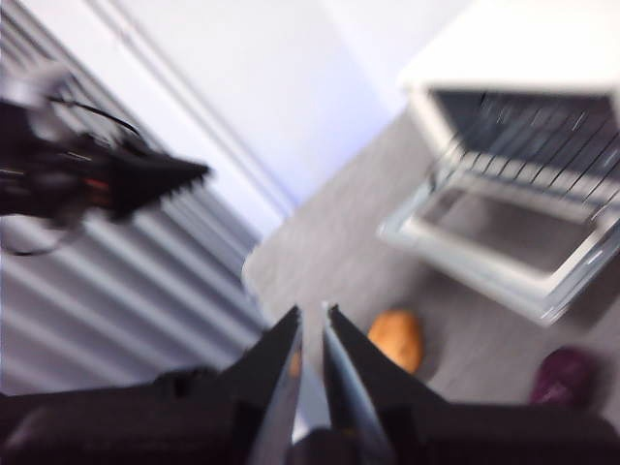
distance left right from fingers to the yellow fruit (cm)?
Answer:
9.0 centimeters to the right.
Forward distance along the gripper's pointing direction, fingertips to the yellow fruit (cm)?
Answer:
31.1 centimeters.
